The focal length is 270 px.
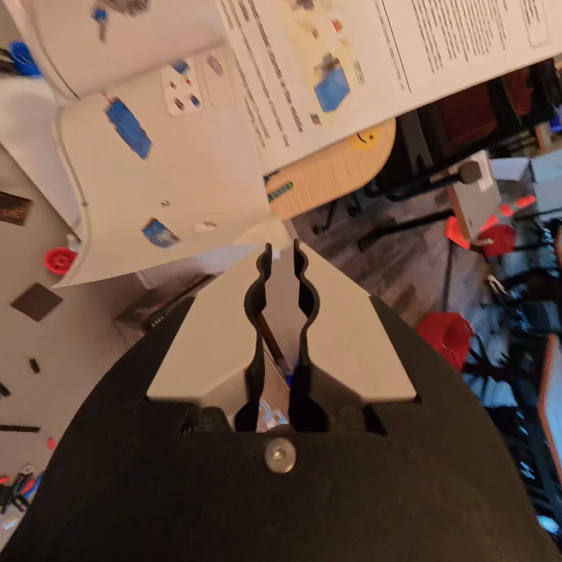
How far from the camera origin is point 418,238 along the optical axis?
7.900ft

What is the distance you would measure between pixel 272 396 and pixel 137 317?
169 millimetres

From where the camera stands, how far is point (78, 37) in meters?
0.176

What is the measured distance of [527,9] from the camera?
0.214m

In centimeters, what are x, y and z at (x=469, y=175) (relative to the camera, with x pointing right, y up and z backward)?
(78.6, 44.0, -108.7)

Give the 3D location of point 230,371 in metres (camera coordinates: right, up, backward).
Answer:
(-0.013, -0.023, -0.069)

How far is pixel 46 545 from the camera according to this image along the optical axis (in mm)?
42

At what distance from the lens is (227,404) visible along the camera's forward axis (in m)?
0.070

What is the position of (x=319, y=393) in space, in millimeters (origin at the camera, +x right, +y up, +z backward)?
(11, -30, -74)

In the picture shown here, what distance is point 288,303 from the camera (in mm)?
527

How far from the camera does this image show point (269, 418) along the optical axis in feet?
0.841

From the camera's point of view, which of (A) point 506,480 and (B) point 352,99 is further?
(B) point 352,99

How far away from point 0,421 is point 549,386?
7.574ft

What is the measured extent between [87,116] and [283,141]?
0.434 ft

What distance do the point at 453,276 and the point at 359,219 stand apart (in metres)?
1.545

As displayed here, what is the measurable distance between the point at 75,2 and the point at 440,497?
1.000 feet

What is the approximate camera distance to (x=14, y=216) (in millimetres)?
303

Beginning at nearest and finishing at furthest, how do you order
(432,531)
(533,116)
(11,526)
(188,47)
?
(432,531) → (188,47) → (11,526) → (533,116)

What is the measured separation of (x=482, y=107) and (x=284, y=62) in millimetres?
976

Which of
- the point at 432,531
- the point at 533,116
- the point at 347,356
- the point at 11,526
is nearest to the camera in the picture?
the point at 432,531

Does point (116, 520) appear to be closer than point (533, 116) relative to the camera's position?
Yes

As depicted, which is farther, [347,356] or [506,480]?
[347,356]

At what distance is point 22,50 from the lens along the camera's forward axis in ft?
1.012
